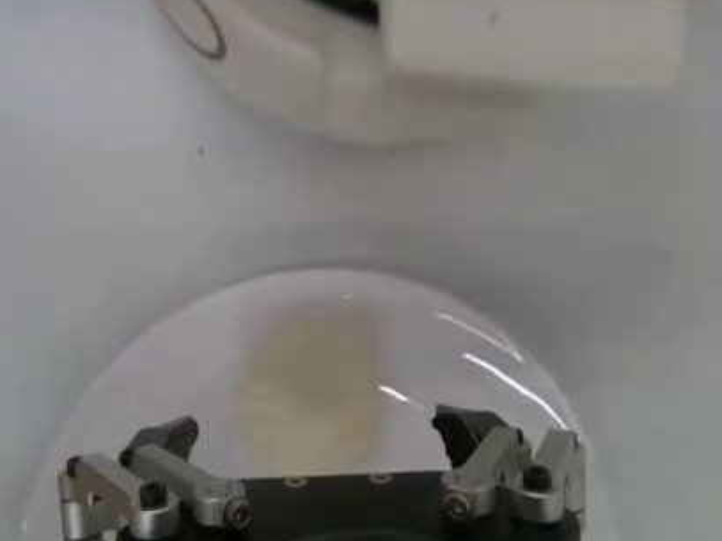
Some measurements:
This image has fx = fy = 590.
Which is closest to the camera between the spot at (256, 199) and the spot at (474, 80)?
A: the spot at (256, 199) B: the spot at (474, 80)
Answer:
B
Which is closest to the camera between the spot at (336, 419) and the spot at (568, 194)?
A: the spot at (336, 419) B: the spot at (568, 194)
Answer:
A
Which is closest to the camera between the spot at (249, 305) and the spot at (614, 162)?
A: the spot at (249, 305) B: the spot at (614, 162)
Answer:
A
At what distance from the camera does the spot at (495, 288) appear?
A: 156 millimeters B: 237 millimeters C: 543 millimeters D: 358 millimeters
Answer:
D
Work out how far the spot at (474, 80) is from the spot at (256, 199).
A: 190 millimeters B: 400 millimeters C: 90 millimeters
Answer:
A
Can you measure the spot at (336, 419) to the spot at (568, 194)?
A: 404 millimeters B: 198 millimeters
Answer:
B
